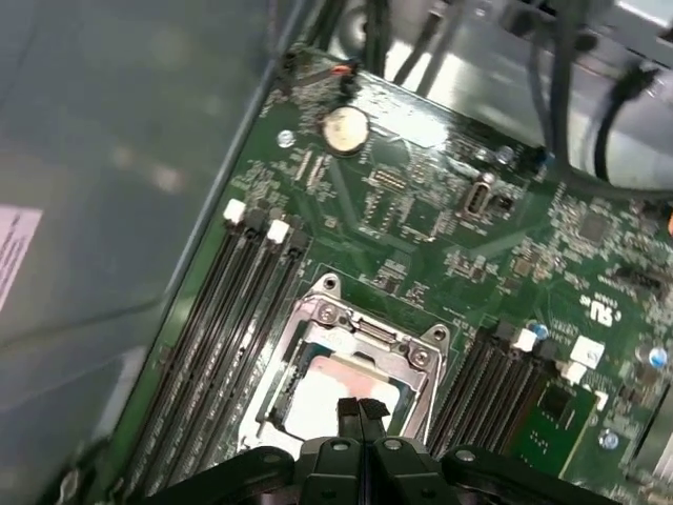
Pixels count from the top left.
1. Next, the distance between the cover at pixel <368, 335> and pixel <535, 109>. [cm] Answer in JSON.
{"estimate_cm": 13.7}
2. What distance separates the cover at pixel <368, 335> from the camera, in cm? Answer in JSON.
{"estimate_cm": 18.8}
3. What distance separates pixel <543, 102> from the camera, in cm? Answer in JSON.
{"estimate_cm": 20.4}
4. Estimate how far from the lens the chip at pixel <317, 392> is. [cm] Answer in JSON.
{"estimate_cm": 18.6}
